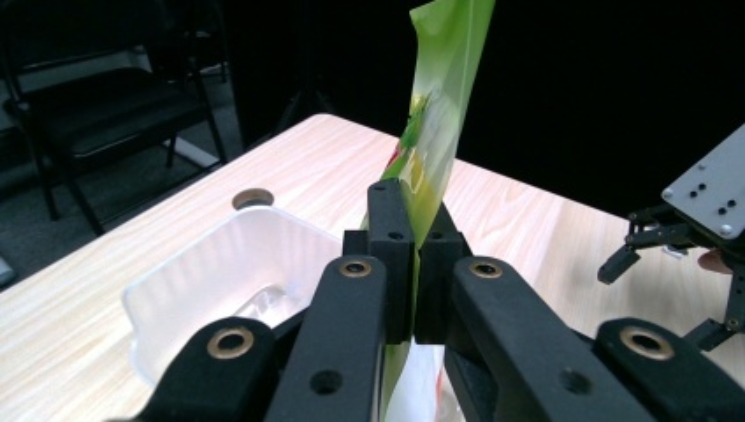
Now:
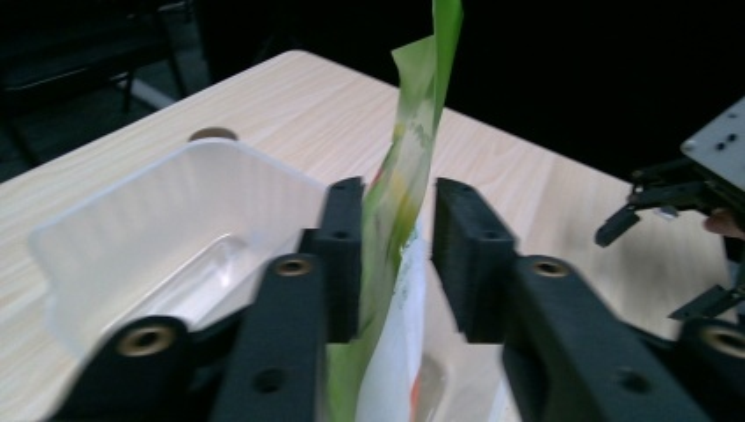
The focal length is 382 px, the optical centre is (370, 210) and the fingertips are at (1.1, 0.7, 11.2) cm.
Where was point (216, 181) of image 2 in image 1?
[260, 241]
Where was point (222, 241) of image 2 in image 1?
[263, 291]
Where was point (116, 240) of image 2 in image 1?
[182, 292]
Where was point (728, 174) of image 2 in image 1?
[702, 219]
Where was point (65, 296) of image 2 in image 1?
[143, 339]
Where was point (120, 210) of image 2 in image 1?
[186, 269]
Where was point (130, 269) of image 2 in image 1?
[191, 317]
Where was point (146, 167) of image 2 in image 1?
[204, 233]
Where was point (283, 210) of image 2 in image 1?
[314, 262]
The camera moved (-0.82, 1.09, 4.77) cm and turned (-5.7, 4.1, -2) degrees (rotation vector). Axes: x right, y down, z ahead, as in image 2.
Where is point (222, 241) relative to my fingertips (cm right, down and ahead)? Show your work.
In image 1: (263, 291)
Lens distortion: small
Without the rotation = (263, 291) rotated by (5.7, -4.1, 2) degrees = (233, 249)
Shift in x = 233 − 222 = 11 px
Pixels from centre = 233 − 370 = -137 px
Depth = (focal length × move right − pixels from centre × move ahead) ÷ shift = (382 × (-0.82) − (-137) × 4.77) ÷ 11 = (-313.24 − (-653.49)) ÷ 11 = 340.25 ÷ 11 = 30.9 cm
Right of the camera ≈ -12.1 cm
Down from the camera ≈ 2.6 cm
Offset = (right, down, depth) − fingertips = (-12.1, 2.6, 30.9) − (1.1, 0.7, 11.2) = (-13.2, 1.9, 19.7) cm
Between the fingers? no
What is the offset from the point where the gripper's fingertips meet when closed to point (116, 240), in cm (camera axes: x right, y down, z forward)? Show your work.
In image 1: (182, 292)
Lens distortion: small
Without the rotation = (182, 292) rotated by (5.7, -4.1, 2) degrees = (148, 248)
Shift in x = 148 − 116 = 32 px
Pixels from centre = 148 − 370 = -222 px
Depth = (focal length × move right − pixels from centre × move ahead) ÷ shift = (382 × (-0.82) − (-222) × 4.77) ÷ 32 = (-313.24 − (-1058.94)) ÷ 32 = 745.7 ÷ 32 = 23.3 cm
Right of the camera ≈ -15.7 cm
Down from the camera ≈ 1.8 cm
Offset = (right, down, depth) − fingertips = (-15.7, 1.8, 23.3) − (1.1, 0.7, 11.2) = (-16.8, 1.1, 12.1) cm
Between the fingers? no
